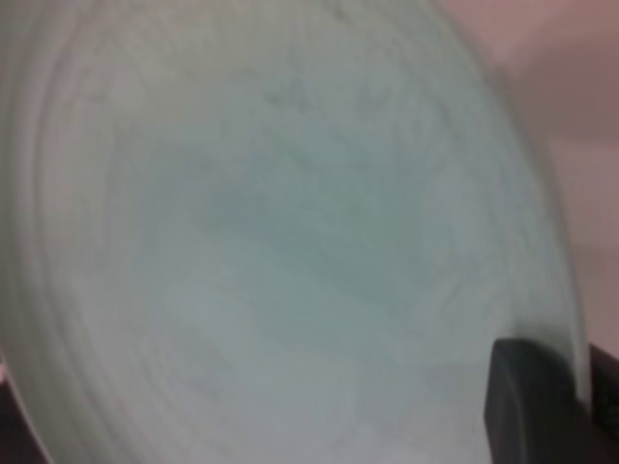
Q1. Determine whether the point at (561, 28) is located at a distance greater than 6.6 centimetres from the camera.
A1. Yes.

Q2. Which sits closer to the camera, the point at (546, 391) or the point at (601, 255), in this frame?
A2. point at (546, 391)

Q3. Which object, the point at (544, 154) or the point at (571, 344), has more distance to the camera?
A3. point at (544, 154)

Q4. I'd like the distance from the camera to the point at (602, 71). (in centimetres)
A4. 15.0

